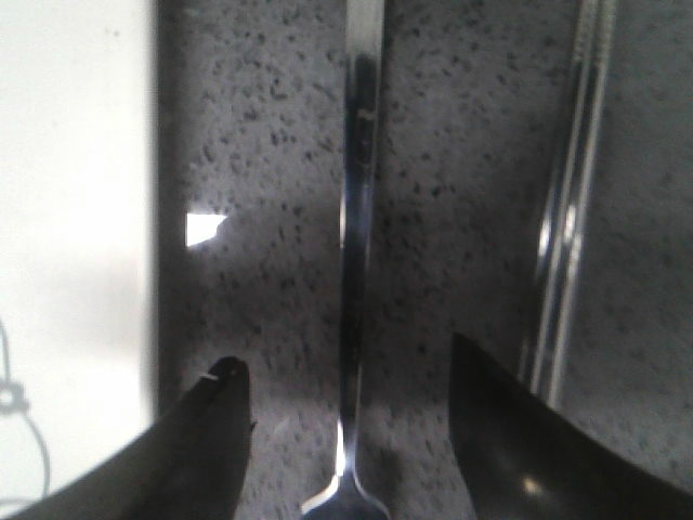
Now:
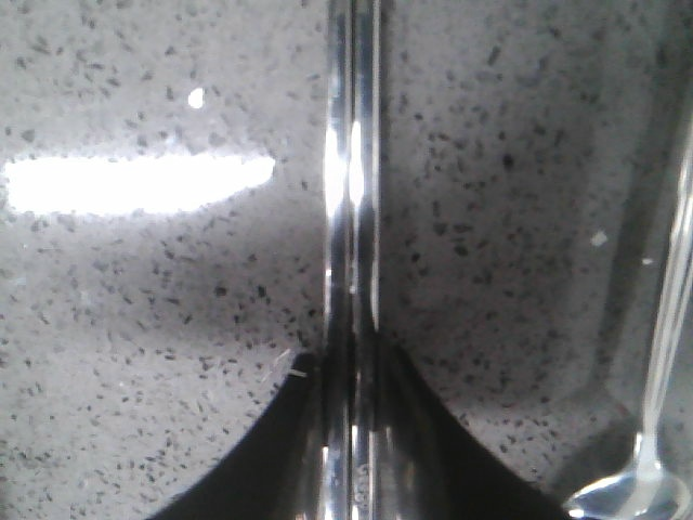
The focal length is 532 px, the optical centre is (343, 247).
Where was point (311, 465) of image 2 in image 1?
on the gripper
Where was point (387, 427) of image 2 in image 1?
on the gripper
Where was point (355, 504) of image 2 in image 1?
out of view
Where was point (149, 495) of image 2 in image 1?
out of view
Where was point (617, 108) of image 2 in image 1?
out of view
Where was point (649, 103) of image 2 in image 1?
out of view
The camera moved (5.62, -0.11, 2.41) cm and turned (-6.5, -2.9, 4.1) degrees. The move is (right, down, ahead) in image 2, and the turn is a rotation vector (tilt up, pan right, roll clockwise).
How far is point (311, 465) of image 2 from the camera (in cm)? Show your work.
Same point in image 1: it moves with the camera, so can't triangulate
Depth by eye ~ 8.4 cm
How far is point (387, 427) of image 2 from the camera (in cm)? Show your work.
Same point in image 1: it moves with the camera, so can't triangulate
Depth by eye ~ 9.7 cm
